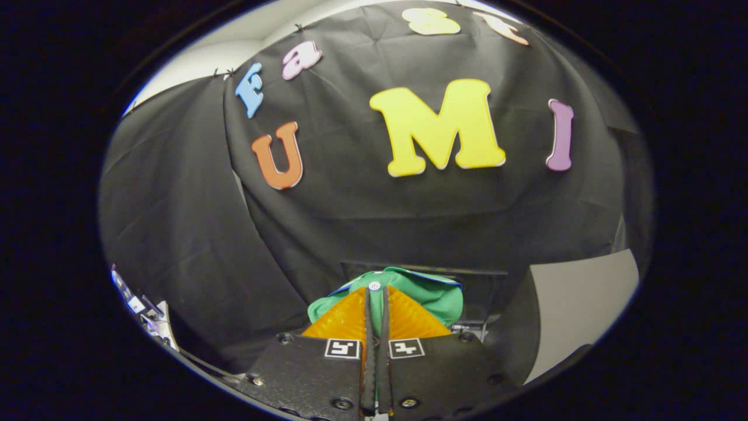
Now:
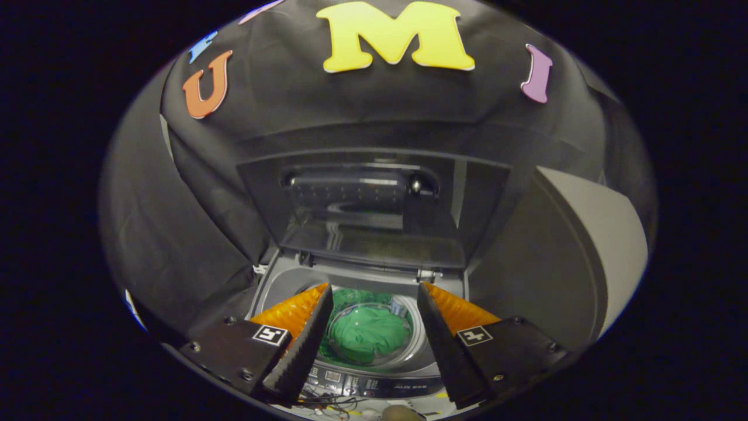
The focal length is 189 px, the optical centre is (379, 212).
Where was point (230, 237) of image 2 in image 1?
[293, 289]
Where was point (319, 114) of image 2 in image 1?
[386, 207]
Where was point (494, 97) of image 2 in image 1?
[523, 181]
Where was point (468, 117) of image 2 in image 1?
[502, 204]
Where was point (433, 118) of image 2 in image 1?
[475, 210]
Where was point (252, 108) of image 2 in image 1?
[326, 193]
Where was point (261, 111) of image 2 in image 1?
[335, 197]
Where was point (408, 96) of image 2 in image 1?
[455, 194]
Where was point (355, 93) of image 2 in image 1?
[414, 193]
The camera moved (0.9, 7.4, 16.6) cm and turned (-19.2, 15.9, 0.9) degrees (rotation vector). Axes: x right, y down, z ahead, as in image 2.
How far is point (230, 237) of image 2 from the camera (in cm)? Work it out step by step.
In image 1: (293, 289)
Lens distortion: too large to triangulate
Estimated depth ≈ 76.5 cm
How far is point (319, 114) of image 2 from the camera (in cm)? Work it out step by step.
In image 1: (386, 207)
Lens distortion: too large to triangulate
Estimated depth ≈ 41.5 cm
